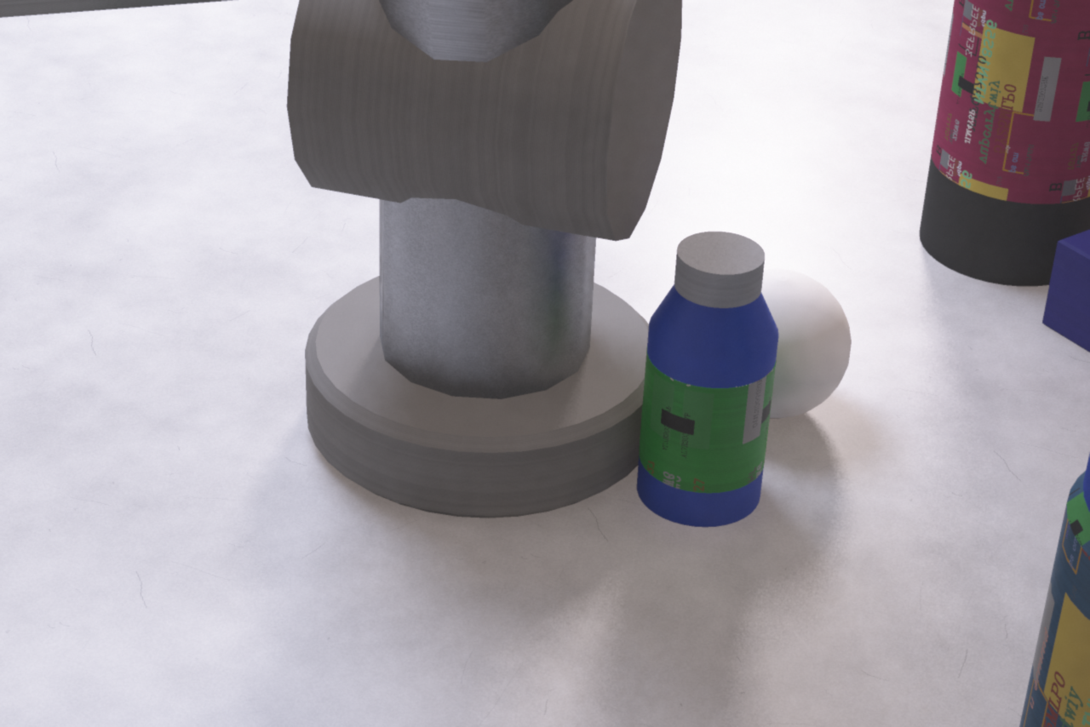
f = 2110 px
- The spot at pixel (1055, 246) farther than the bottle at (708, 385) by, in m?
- ~0.177 m.
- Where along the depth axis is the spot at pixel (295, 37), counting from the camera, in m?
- ~0.687 m.
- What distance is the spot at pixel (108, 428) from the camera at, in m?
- ~0.787 m.
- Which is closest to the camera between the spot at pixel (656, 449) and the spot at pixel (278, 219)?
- The spot at pixel (656, 449).
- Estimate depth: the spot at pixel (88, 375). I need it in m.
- ~0.817 m.
